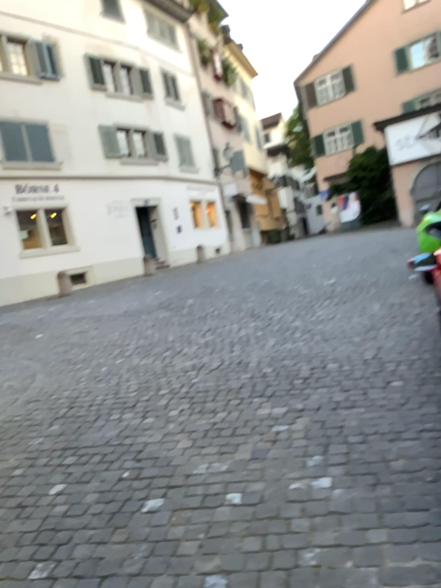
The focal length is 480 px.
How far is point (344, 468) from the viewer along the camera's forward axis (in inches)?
96.0

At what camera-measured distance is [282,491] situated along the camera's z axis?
7.70ft

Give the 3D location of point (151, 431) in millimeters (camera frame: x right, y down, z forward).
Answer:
(-479, 1019, 3404)

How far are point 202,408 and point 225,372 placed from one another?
0.83m

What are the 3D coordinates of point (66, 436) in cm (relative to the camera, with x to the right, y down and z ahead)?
(-115, 112, 361)

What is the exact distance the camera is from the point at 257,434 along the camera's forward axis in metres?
3.03

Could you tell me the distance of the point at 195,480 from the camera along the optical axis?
8.61 feet

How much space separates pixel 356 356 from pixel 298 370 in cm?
51

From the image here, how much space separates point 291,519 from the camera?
212cm

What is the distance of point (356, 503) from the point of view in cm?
215

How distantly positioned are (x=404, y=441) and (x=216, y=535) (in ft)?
3.79

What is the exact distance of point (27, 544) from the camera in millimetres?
2334

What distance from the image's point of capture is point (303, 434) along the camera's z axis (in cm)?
290

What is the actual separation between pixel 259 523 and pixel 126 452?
4.17ft

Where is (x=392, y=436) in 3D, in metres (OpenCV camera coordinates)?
(0.96, 0.83, 2.68)

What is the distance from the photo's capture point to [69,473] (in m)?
3.00
